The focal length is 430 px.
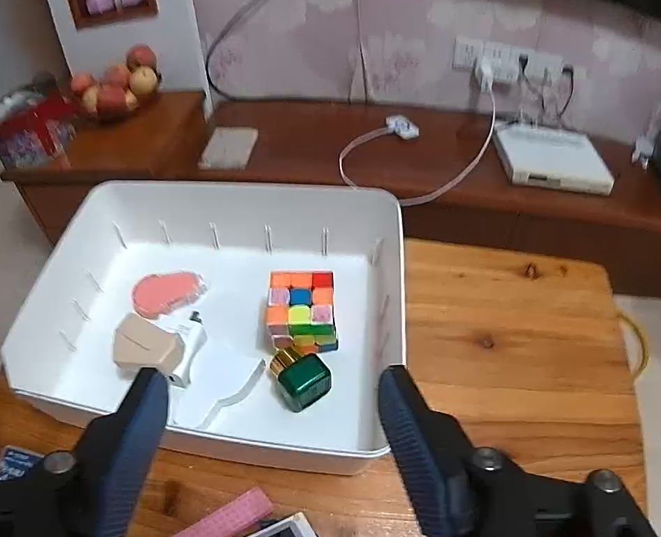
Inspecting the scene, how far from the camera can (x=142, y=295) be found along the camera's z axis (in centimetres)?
40.3

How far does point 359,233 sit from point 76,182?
0.815 m

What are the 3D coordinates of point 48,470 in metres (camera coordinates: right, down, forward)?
(-0.054, 0.040, 0.065)

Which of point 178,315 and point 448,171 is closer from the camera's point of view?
point 178,315

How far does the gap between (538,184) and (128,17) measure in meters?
1.188

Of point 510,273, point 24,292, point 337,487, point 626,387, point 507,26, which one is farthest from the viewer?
point 24,292

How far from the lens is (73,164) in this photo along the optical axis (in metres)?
0.893

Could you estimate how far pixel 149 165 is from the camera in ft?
2.875

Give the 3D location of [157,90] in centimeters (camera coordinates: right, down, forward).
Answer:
(-49.7, -52.9, 112.5)

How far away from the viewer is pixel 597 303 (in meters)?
0.428

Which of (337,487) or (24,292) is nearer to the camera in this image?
(337,487)

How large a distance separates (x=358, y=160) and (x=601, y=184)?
666 mm

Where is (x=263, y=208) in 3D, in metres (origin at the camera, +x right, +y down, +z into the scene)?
(-0.066, -0.059, 0.423)

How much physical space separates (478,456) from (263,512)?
0.819 ft

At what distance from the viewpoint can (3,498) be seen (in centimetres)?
5.7

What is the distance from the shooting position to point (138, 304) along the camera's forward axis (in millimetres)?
397

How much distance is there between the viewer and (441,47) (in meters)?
1.093

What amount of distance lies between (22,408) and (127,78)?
0.928 m

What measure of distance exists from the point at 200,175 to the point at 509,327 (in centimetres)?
85.0

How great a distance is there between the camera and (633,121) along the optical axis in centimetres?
113.6

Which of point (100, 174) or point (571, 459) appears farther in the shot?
point (100, 174)

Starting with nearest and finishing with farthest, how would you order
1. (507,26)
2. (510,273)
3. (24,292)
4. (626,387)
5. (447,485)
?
(447,485) → (626,387) → (510,273) → (507,26) → (24,292)

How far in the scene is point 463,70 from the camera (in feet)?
3.731
